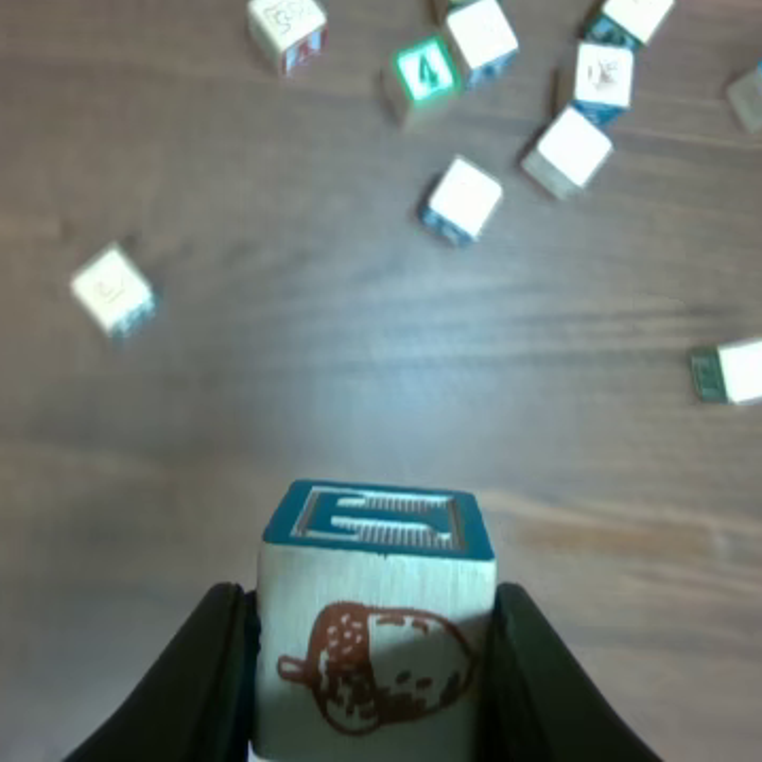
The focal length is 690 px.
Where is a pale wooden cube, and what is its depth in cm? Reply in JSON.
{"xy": [569, 153], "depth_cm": 36.4}
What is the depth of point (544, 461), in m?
0.397
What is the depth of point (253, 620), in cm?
8.9
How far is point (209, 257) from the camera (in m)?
0.378
